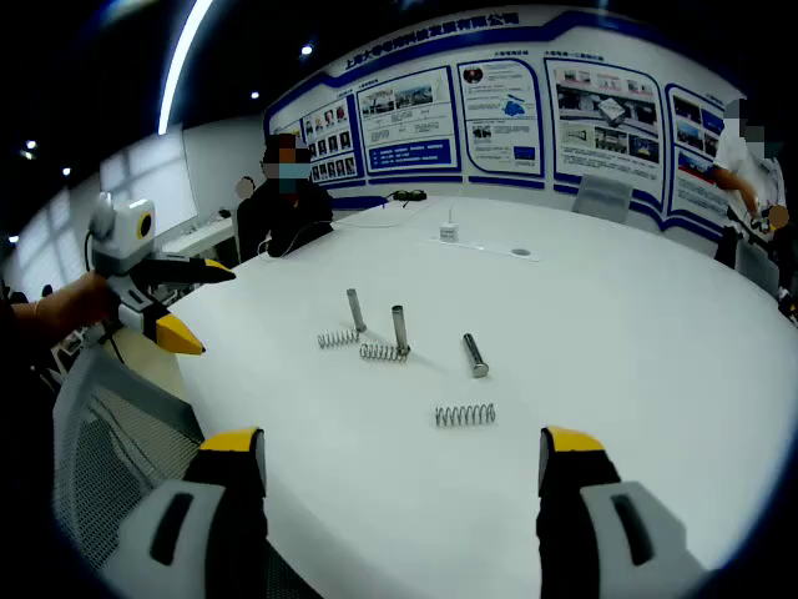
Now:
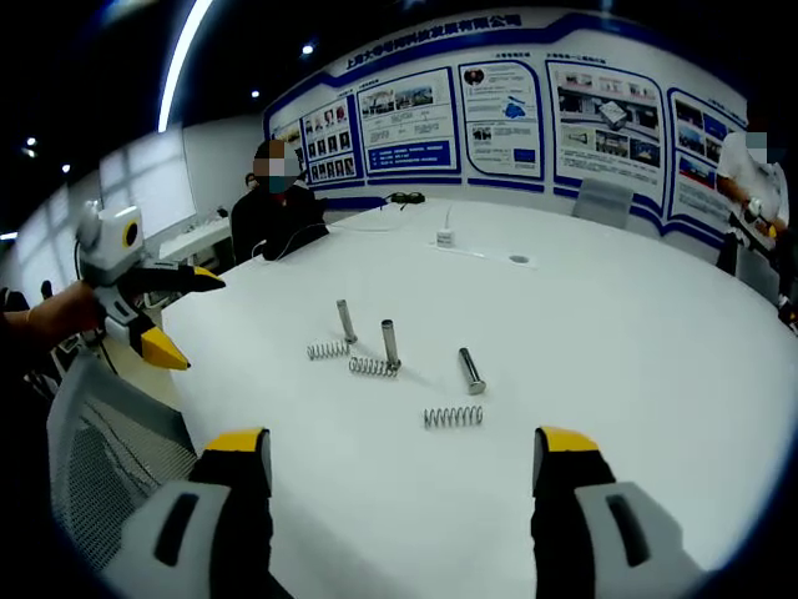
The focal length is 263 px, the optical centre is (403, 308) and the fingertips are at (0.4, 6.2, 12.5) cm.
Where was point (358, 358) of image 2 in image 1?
[368, 345]
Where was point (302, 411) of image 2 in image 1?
[312, 398]
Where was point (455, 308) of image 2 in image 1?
[460, 297]
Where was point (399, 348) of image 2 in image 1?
[408, 334]
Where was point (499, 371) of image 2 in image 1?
[501, 358]
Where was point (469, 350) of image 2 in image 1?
[473, 336]
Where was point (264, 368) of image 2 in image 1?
[274, 359]
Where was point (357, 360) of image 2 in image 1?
[367, 346]
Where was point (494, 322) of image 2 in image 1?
[497, 310]
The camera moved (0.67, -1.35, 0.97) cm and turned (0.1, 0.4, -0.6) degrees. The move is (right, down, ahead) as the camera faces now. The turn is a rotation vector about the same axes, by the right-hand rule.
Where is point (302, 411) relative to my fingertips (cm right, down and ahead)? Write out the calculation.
Match in image 1: (312, 398)
Lens distortion: too large to triangulate
Depth: about 23.9 cm
Right of the camera: about -10.3 cm
Down from the camera: about 10.5 cm
From the fingertips = (right, down, depth) - fingertips = (-10.3, 10.5, 23.9) - (0.4, 6.2, 12.5) = (-10.7, 4.3, 11.4) cm
If I closed now, would that point be between the fingertips? no
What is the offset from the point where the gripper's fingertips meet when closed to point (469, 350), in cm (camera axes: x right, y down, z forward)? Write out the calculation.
Match in image 1: (473, 336)
Lens distortion: small
Without the rotation = (473, 336) rotated by (-0.1, -0.4, 0.6) degrees = (471, 337)
Shift in y = 337 - 350 = -13 px
Pixels from centre = 337 - 308 = 29 px
Depth = (focal length * move down - pixels from centre * move ahead) / shift = (263 * (-1.35) - 29 * 0.97) / (-13) = (-355.05 - 28.13) / (-13) = -383.18 / (-13) = 29.5 cm
Right of the camera: about 7.6 cm
Down from the camera: about 4.9 cm
From the fingertips = (right, down, depth) - fingertips = (7.6, 4.9, 29.5) - (0.4, 6.2, 12.5) = (7.2, -1.3, 17.0) cm
If I closed now, would that point be between the fingertips? no
